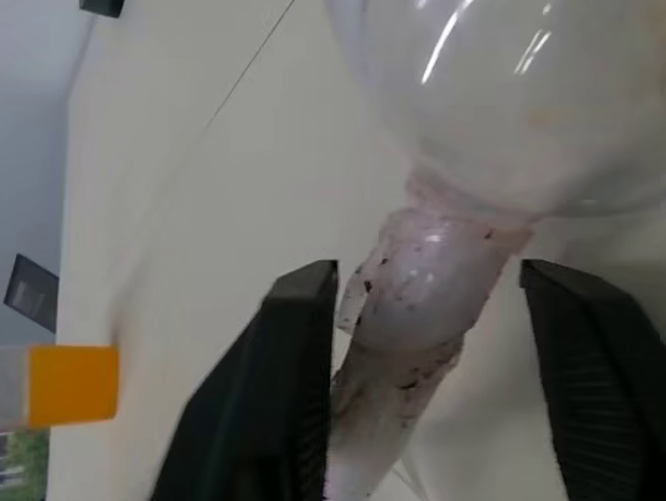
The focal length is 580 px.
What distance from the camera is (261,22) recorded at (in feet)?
0.822

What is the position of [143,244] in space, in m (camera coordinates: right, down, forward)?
(-0.123, -0.004, 0.384)

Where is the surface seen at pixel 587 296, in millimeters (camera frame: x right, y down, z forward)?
(34, 6, 74)

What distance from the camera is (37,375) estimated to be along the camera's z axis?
1.283 feet

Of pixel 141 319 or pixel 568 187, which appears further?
pixel 141 319

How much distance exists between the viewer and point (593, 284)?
0.078 meters

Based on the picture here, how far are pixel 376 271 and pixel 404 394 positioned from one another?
21 millimetres

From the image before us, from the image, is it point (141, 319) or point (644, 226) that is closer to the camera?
point (644, 226)

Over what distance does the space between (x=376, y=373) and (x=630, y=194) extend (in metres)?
0.049

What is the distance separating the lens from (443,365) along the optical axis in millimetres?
94

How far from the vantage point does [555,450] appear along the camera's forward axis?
8.3 centimetres

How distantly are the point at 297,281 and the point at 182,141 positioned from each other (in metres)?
0.270

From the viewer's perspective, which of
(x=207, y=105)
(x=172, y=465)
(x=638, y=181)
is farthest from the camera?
(x=207, y=105)

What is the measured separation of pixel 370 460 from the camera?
100 mm

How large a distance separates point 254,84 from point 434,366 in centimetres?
18.9

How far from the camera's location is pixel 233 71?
27.4 cm

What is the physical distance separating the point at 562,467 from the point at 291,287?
0.046m

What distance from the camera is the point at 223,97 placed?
0.284m

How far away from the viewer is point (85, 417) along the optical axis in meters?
0.398

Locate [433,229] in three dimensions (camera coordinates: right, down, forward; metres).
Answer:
(0.016, -0.003, 0.089)

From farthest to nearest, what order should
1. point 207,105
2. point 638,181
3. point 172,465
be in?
point 207,105, point 638,181, point 172,465

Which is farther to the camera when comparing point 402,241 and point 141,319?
point 141,319

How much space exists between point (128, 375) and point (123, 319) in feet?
0.140
